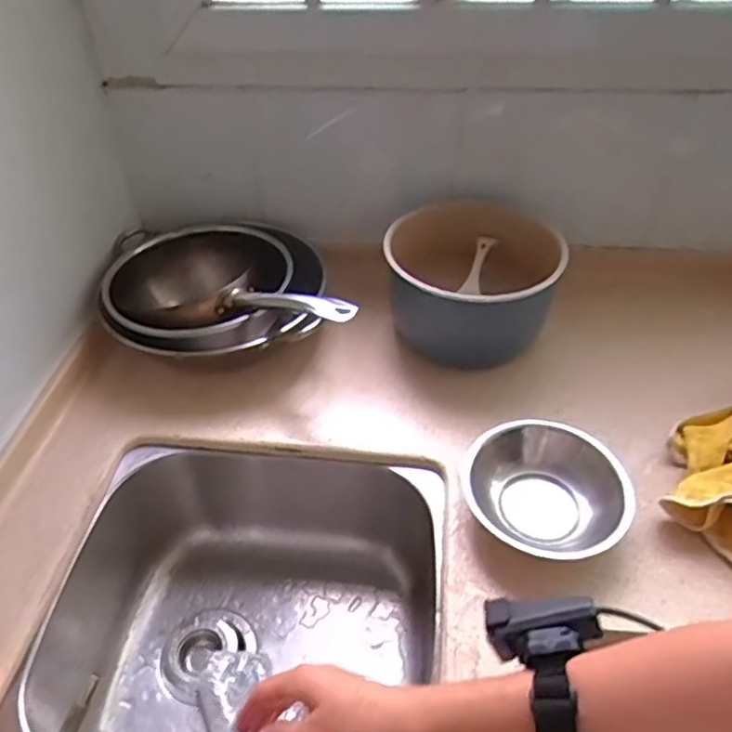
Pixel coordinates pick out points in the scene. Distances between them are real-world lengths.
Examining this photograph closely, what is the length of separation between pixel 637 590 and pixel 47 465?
634mm

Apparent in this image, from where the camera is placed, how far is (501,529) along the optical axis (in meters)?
0.611

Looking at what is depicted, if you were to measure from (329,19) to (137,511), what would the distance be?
26.15 inches

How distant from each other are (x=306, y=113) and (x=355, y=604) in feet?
2.508

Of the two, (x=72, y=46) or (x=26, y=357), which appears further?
(x=26, y=357)

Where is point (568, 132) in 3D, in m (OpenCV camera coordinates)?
(0.324, -0.375, 1.022)

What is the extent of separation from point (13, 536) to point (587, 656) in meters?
0.568

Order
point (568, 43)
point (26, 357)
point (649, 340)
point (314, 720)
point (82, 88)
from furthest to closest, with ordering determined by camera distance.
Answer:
point (649, 340), point (26, 357), point (82, 88), point (568, 43), point (314, 720)

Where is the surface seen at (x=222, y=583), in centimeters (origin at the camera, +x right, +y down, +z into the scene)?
(-18.2, 27.7, 80.8)

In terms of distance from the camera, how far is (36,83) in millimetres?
875

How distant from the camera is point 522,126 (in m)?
0.989

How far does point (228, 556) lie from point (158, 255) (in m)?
0.421

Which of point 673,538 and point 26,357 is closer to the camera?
point 673,538

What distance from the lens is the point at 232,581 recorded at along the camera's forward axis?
0.811 m

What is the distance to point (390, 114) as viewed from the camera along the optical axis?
0.994 m

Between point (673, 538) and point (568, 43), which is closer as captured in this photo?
point (673, 538)

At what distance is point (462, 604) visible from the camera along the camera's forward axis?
1.962 ft

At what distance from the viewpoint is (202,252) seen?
2.972ft

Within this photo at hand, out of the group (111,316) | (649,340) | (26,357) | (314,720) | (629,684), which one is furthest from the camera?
(649,340)

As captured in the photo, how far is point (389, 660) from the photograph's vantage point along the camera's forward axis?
2.419ft

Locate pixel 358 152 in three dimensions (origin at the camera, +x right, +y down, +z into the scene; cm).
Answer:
(-1.4, -37.5, 112.1)

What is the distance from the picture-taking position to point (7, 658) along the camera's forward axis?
0.578m

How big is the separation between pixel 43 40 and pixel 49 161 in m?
0.165
